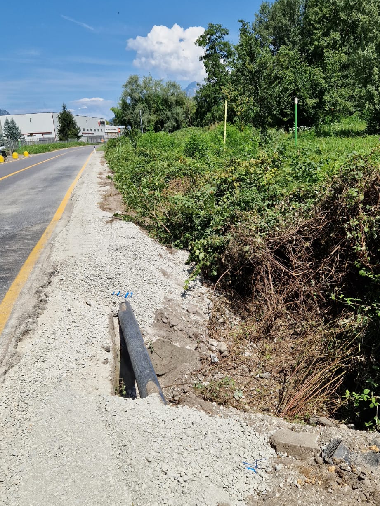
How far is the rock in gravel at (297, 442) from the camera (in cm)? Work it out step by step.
Endpoints: (269, 441), (319, 448)
Real span: about 33.9 cm
Apparent span = sqrt((319 - 269)^2 + (448 - 441)^2) = 50 px
Focal length: about 390 px
Distance from the camera = focal length * real span / apparent span = 390 * 33.9 / 50 = 264.4 cm
